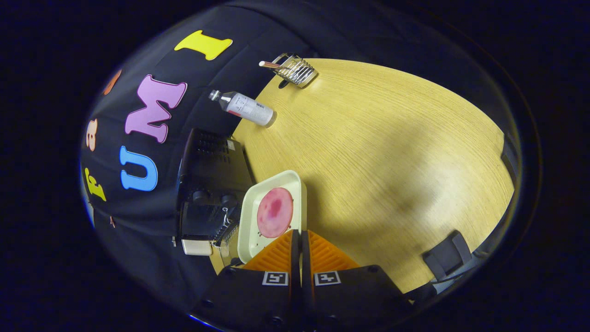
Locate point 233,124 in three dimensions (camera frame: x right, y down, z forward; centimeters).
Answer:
(-33.5, -27.8, 68.6)

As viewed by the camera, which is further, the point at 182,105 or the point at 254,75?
the point at 254,75

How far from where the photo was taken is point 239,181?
314 millimetres

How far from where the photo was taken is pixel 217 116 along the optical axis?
617mm

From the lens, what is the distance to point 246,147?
0.46 metres

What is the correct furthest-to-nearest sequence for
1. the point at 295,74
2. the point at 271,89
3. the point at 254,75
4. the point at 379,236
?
the point at 254,75, the point at 271,89, the point at 295,74, the point at 379,236

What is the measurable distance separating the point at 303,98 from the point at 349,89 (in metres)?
0.12

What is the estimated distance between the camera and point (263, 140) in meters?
0.40

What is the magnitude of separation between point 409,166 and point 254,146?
0.39 meters

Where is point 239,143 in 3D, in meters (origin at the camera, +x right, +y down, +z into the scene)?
(-0.193, -0.107, 0.453)

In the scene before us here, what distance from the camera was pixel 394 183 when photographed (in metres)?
0.17

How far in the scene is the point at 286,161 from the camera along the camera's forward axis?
32.0cm

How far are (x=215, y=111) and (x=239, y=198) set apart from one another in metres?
0.56

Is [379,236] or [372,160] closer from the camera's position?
[379,236]

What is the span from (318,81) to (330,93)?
0.253 ft

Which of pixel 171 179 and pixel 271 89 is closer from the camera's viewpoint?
pixel 271 89

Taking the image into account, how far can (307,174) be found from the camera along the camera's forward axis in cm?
27.6

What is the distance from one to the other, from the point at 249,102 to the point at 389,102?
319mm

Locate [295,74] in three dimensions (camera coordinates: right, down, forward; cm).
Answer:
(-1.0, -28.3, 30.5)

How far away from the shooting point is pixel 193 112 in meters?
0.53

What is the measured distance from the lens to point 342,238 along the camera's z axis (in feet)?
0.67

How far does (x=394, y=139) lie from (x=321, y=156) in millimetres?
130

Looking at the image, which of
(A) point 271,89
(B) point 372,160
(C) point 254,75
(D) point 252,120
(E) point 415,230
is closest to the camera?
(E) point 415,230
